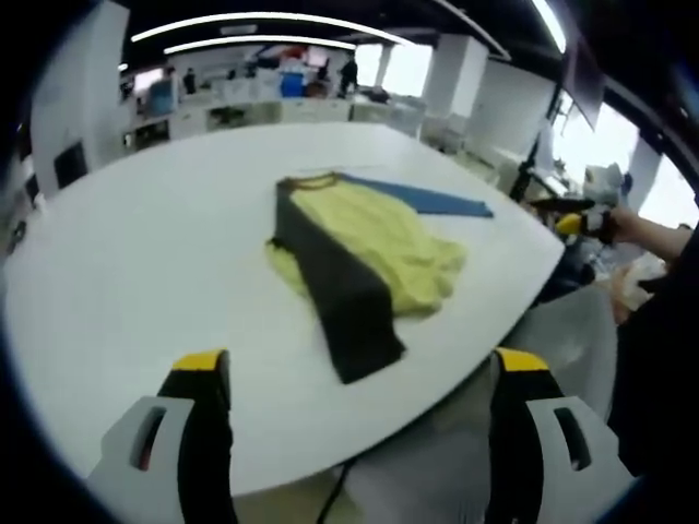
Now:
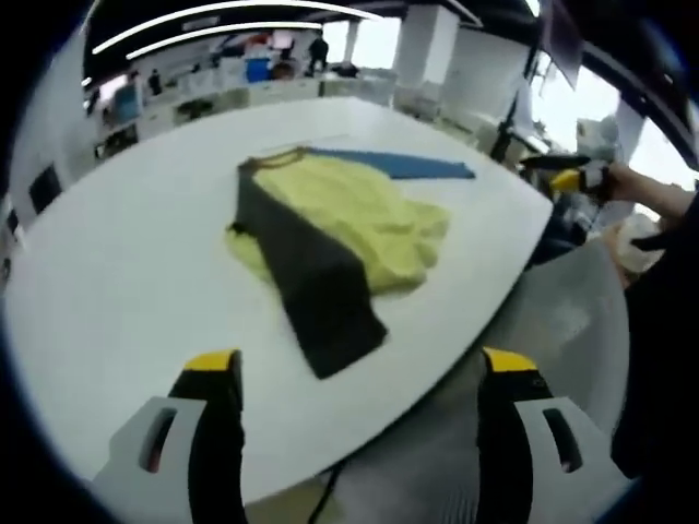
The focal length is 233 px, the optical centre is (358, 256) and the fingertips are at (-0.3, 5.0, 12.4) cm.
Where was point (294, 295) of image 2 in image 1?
[330, 312]
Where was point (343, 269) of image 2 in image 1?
[373, 293]
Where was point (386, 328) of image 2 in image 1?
[405, 346]
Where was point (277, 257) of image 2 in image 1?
[314, 276]
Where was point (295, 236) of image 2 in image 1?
[330, 259]
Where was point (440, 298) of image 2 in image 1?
[454, 325]
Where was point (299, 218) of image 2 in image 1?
[332, 241]
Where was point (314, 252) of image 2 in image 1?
[349, 277]
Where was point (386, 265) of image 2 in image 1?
[409, 293]
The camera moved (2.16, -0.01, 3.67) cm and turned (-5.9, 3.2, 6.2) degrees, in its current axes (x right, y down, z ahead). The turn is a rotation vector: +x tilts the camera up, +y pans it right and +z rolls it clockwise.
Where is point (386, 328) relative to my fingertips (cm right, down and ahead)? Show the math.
In image 1: (405, 346)
Lens distortion: too large to triangulate
Estimated depth ≈ 23.7 cm
Right of the camera ≈ 3.0 cm
Down from the camera ≈ 7.6 cm
Offset = (right, down, depth) - fingertips = (3.0, 7.6, 23.7) - (-0.3, 5.0, 12.4) = (3.3, 2.6, 11.3) cm
Between the fingers? no
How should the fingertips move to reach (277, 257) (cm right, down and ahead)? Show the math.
In image 1: (314, 276)
Lens distortion: too large to triangulate
Estimated depth ≈ 25.9 cm
Right of the camera ≈ -9.3 cm
Down from the camera ≈ 0.0 cm
Offset = (right, down, depth) - fingertips = (-9.3, 0.0, 25.9) - (-0.3, 5.0, 12.4) = (-9.0, -5.0, 13.5) cm
Between the fingers? no
